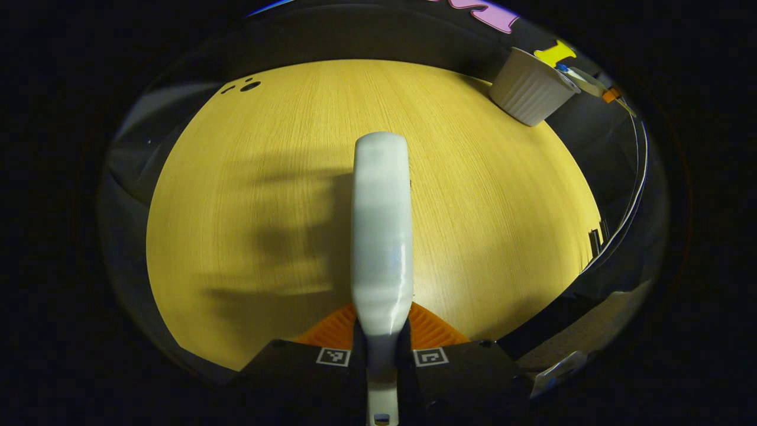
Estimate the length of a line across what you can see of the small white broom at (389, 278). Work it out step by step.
Physical size ≈ 3.3 cm
Edge pixels: (351, 278), (413, 278)
Apparent size = 413 - 351 = 62 px
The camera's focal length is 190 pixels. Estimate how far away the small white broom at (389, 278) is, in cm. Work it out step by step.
Depth = focal length * physical size / apparent size = 190 * 3.3 / 62 = 10.1 cm
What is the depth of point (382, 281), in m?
0.090
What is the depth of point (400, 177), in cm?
11.2
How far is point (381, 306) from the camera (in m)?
0.086
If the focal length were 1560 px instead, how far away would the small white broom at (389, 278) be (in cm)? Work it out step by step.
Depth = focal length * physical size / apparent size = 1560 * 3.3 / 62 = 83.0 cm
